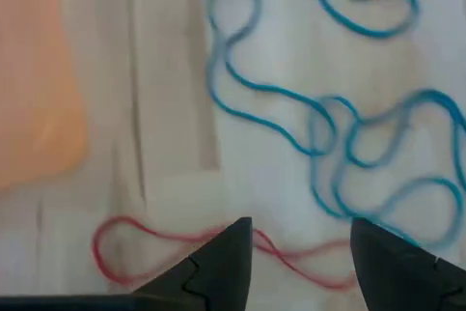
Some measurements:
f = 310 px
**Question:** Specify the displacement of the fingertips to the orange bin at <24, 117>, resolved along the gripper's left-right, up-down and forward-back axes.
[A] left 6.0 in, then up 1.1 in, then forward 3.1 in
[B] right 6.0 in, then down 1.1 in, then forward 3.1 in
[C] left 6.0 in, then down 1.1 in, then forward 3.1 in
[D] right 6.0 in, then up 1.1 in, then forward 3.1 in
**Answer:** A

